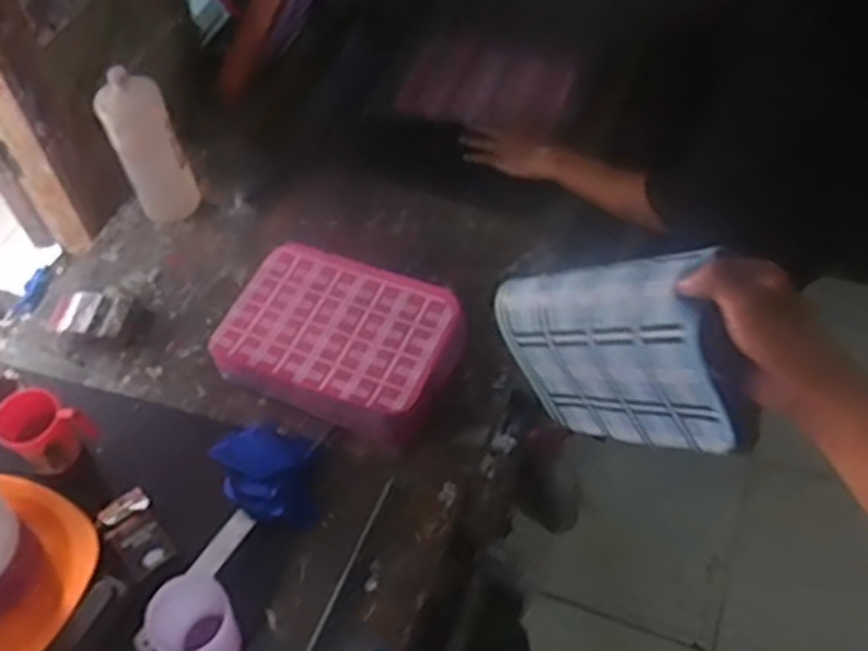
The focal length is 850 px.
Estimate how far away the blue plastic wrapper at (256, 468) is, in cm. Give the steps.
Edge pixels: (207, 455), (315, 455)
True size: about 12.7 cm
Apparent size = 315 - 207 = 108 px
Distance = focal length * true size / apparent size = 850 * 12.7 / 108 = 100.0 cm
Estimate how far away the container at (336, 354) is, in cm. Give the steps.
Edge pixels: (240, 293), (448, 379)
True size: about 29.3 cm
Apparent size = sqrt((448 - 240)^2 + (379 - 293)^2) = 225 px
Distance = focal length * true size / apparent size = 850 * 29.3 / 225 = 110.7 cm
